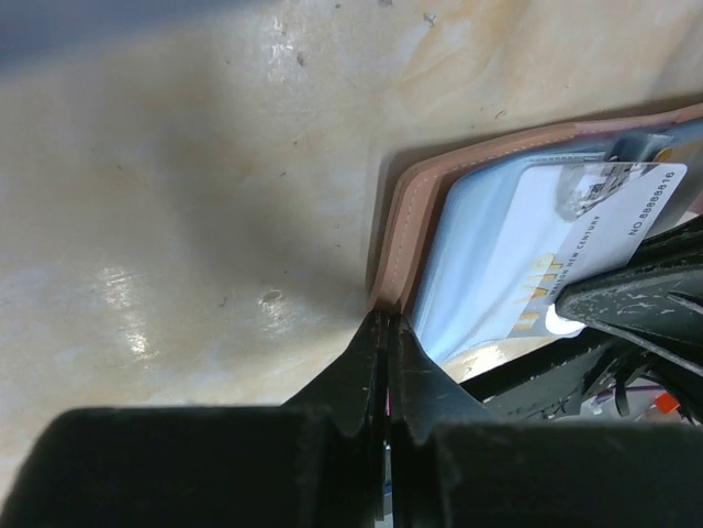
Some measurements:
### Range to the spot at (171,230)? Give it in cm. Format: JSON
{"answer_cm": 9.5}

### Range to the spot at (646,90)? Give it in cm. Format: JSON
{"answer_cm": 13.5}

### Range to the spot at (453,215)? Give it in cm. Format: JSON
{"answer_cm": 12.1}

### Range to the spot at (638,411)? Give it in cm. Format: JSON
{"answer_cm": 45.0}

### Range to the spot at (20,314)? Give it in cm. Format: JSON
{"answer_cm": 9.2}

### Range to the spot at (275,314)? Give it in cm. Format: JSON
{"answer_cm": 12.8}

